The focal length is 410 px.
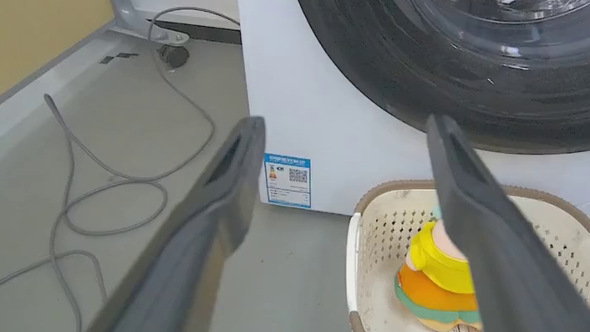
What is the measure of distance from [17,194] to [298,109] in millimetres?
557

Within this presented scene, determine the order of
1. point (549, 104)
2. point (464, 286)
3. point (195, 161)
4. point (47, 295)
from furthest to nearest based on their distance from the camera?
1. point (195, 161)
2. point (47, 295)
3. point (464, 286)
4. point (549, 104)

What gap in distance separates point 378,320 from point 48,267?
1.593ft

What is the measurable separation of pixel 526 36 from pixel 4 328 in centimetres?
75.2

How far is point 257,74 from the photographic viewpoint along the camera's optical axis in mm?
502

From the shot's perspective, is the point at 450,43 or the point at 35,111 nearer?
the point at 450,43

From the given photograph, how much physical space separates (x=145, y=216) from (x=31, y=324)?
20.0 cm

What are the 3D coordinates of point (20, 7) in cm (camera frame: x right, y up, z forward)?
(-53.4, 30.9, 82.3)

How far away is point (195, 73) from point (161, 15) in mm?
211

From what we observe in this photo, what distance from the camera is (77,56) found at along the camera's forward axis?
1.048 metres

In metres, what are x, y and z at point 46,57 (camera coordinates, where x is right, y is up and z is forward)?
(-0.526, 0.232, 0.912)

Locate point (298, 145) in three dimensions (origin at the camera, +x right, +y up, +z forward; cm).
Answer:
(0.5, 2.8, 56.9)

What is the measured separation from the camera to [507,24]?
41.4cm

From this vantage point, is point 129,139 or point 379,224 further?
point 129,139

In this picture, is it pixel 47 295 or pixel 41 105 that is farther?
pixel 41 105

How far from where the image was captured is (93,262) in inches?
26.51

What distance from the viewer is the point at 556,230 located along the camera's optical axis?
0.506 m

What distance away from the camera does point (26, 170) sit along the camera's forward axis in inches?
32.44

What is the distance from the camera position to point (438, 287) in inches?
20.41

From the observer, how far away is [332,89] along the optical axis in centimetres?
48.7

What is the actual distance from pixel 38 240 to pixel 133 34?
0.580 m

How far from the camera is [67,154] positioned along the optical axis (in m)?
0.846

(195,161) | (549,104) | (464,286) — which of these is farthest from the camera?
(195,161)
